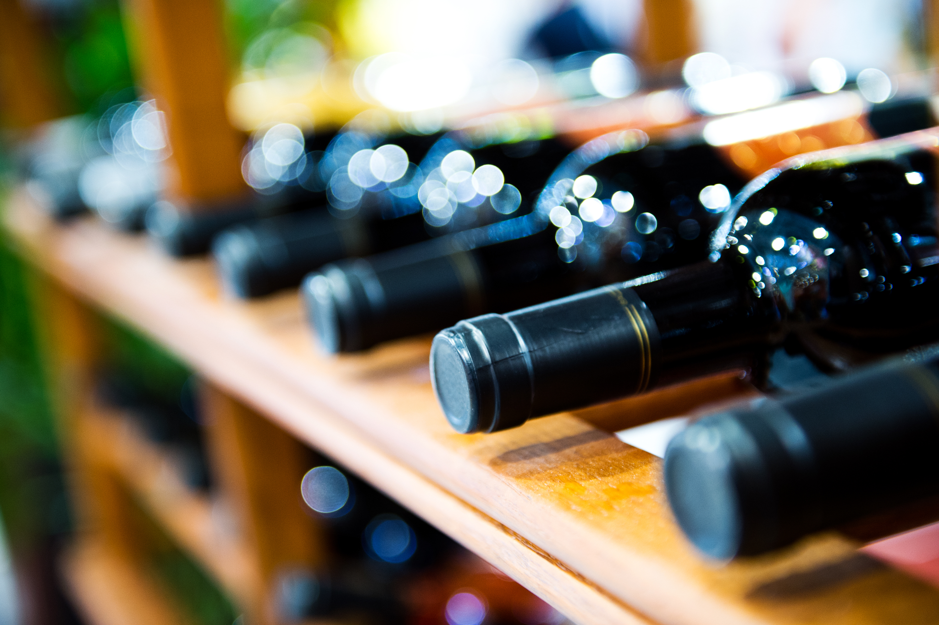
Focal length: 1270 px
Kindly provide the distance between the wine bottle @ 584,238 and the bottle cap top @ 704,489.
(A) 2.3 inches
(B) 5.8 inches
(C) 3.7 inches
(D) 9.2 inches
B
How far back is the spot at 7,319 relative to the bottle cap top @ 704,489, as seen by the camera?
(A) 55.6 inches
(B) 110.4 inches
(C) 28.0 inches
C
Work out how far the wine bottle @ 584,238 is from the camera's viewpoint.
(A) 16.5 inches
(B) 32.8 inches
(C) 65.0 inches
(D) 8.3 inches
A
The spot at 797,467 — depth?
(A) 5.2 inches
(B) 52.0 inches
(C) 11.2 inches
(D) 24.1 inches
C
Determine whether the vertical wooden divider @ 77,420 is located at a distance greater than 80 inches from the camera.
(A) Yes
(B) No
B
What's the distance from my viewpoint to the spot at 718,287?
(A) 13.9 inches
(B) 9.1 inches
A
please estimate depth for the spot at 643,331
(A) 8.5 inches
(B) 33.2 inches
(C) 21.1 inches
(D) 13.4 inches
D
